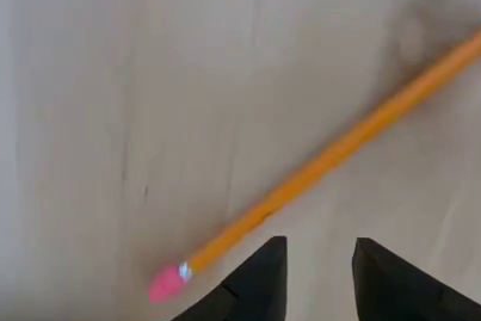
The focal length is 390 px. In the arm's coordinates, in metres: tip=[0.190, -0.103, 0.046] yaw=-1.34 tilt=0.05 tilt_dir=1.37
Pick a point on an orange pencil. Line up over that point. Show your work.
Orange pencil: at (343, 149)
Going straight down, the gripper lands at: (316, 190)
Offset right in the image ≈ 0.010 m
Offset up in the image ≈ 0.018 m
Image right, in the arm's axes = (cos(yaw), sin(yaw)) = (cos(-1.34), sin(-1.34)) = (0.229, -0.973)
Image up, in the arm's axes = (-sin(yaw), cos(yaw)) = (0.973, 0.229)
Move = offset right × image right + offset up × image up = 0.010 × (0.229, -0.973) + 0.018 × (0.973, 0.229) = (0.020, -0.006) m
New position = tip + move = (0.190, -0.103) + (0.020, -0.006) = (0.210, -0.109) m
Distance to move = √(0.020² + (-0.006)²) = 0.021 m
Lined up already (within 0.02 m)? 0.021 ≥ 0.02, so no
